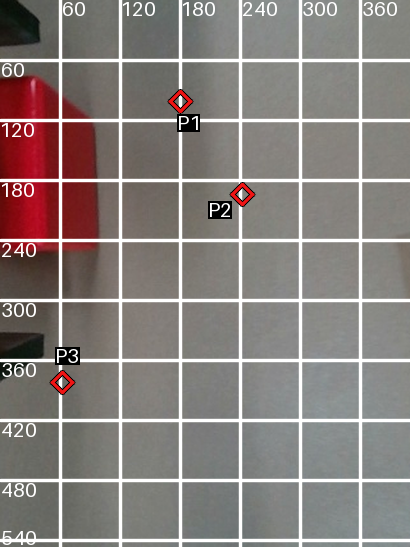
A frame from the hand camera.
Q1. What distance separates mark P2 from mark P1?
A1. 1.6 inches

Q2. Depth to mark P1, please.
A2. 6.9 inches

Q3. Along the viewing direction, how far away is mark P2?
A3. 6.9 inches

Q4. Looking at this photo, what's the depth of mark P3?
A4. 7.3 inches

